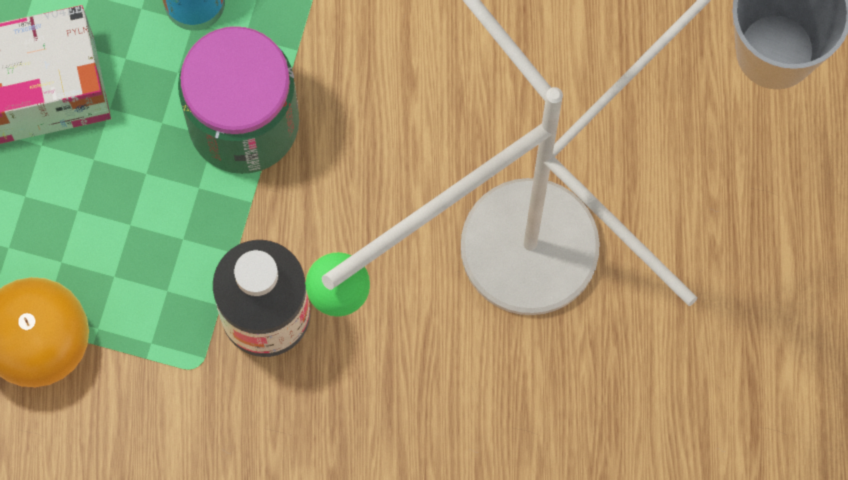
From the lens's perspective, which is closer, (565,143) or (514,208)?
(565,143)

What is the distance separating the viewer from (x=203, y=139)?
215.2cm

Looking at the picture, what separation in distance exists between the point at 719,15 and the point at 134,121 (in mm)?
458

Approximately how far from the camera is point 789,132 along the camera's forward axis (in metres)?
2.231

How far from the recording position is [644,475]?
216.8cm

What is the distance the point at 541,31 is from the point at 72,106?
14.41 inches

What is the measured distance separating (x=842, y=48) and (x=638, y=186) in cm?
19.4

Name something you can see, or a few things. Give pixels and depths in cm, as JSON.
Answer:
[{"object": "ball", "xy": [342, 292], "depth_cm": 177.9}, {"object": "jar", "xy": [239, 100], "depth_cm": 211.2}]

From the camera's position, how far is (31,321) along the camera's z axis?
2117 millimetres

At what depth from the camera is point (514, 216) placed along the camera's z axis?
7.219 ft

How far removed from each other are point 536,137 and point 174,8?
0.437m

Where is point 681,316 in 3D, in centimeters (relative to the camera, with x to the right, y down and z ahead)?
(19.4, 5.8, 219.7)

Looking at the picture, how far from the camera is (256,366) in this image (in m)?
2.187

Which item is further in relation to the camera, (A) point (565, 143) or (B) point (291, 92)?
(B) point (291, 92)

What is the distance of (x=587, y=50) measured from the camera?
88.44 inches

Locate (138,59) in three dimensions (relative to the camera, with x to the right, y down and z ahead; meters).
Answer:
(-0.220, -0.139, 2.242)

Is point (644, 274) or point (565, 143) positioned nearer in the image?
point (565, 143)

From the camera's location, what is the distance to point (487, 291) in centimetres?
218.7
